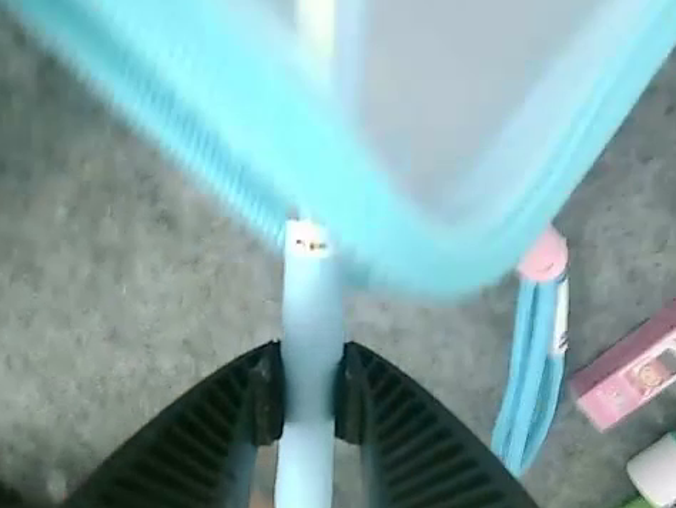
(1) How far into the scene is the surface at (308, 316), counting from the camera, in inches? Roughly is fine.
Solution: 5 inches
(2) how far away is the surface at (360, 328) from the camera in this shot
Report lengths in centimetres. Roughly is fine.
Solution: 23 centimetres
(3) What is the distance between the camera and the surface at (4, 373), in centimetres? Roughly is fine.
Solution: 24 centimetres
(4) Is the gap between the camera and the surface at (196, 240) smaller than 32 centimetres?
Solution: yes
